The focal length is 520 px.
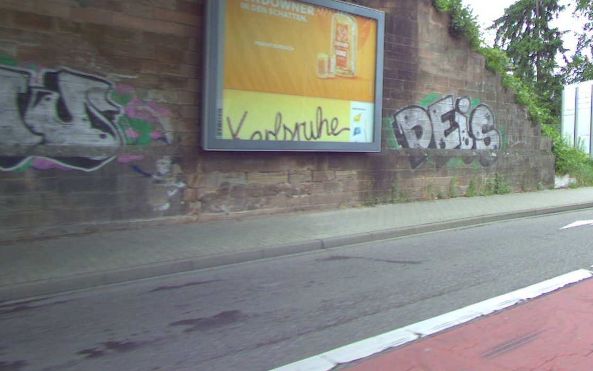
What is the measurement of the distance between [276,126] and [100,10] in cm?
327

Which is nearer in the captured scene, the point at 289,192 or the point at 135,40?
the point at 135,40

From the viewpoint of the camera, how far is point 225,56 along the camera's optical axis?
856 cm

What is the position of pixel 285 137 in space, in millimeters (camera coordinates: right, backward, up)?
(-176, -9365, 829)

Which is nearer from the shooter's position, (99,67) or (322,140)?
(99,67)

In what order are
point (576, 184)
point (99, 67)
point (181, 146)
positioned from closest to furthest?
point (99, 67) < point (181, 146) < point (576, 184)

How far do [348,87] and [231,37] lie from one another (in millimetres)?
2652

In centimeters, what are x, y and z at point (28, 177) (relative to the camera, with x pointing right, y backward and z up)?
(-354, -729, 12)

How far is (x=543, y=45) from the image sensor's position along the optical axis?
98.0ft

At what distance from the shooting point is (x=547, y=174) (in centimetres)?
1512

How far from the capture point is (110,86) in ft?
25.8

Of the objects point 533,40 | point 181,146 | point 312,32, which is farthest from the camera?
point 533,40

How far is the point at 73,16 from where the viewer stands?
295 inches

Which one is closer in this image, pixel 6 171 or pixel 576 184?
pixel 6 171

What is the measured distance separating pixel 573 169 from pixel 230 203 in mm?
12373

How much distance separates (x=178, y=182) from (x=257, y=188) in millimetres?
1475

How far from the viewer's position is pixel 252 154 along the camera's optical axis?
30.3 feet

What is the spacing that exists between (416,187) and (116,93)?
6.77m

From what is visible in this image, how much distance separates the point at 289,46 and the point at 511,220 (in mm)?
5417

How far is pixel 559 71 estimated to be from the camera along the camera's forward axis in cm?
3056

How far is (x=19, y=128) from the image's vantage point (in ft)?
23.8

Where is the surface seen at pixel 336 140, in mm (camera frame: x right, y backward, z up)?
(785, -10025, 833)

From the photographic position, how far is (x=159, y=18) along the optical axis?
8172 millimetres
